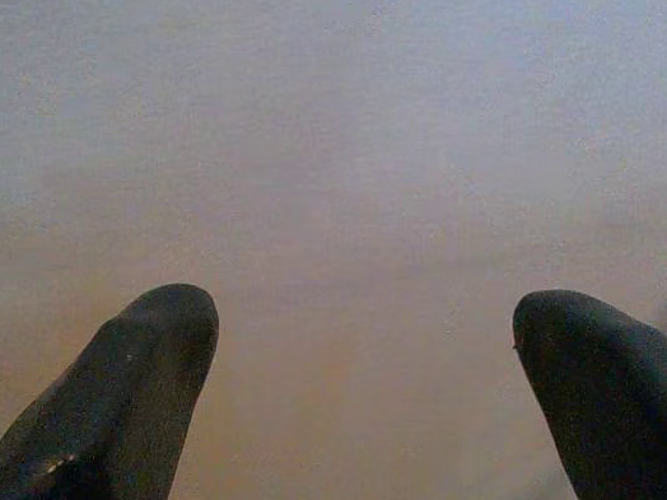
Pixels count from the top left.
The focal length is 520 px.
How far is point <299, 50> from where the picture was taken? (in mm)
~169 millimeters
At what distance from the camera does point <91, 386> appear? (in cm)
~6.4 centimeters
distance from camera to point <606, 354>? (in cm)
~7.4 centimeters
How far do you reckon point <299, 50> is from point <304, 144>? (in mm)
~34 millimeters
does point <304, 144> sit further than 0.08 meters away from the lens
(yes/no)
yes
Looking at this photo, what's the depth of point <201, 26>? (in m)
~0.156 meters
